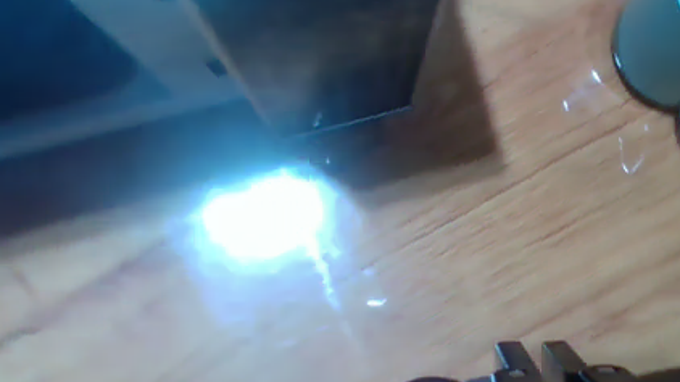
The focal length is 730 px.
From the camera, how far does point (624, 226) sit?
16.80 inches

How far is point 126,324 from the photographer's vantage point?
1.419 ft

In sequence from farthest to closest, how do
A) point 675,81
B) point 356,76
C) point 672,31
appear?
point 675,81, point 672,31, point 356,76

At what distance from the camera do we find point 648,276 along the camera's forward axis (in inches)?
16.62

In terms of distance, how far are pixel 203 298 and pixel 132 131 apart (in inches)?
4.25

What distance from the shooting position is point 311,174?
17.27 inches

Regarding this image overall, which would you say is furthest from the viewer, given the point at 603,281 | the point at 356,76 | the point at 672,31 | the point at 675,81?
the point at 603,281

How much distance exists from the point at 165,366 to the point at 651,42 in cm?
32.4

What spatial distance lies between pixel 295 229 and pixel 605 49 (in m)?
0.22

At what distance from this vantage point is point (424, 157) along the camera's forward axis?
1.435 ft

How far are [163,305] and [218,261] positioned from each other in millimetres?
39

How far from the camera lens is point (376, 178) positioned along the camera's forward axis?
0.44 meters

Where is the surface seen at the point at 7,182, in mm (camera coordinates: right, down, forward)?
(-192, -5, 446)

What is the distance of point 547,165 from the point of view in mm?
434

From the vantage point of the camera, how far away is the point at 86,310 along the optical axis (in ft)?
1.43

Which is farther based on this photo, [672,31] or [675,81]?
[675,81]

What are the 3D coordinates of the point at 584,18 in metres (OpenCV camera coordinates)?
(0.152, -0.108, 0.444)

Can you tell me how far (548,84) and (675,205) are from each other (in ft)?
0.35

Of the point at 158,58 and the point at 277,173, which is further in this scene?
the point at 277,173

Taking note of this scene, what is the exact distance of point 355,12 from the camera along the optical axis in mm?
236

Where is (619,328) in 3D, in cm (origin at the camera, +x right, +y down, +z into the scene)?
(16.5, 8.1, 41.9)

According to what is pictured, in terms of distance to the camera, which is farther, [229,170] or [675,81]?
[229,170]

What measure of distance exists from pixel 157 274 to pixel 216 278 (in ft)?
0.11
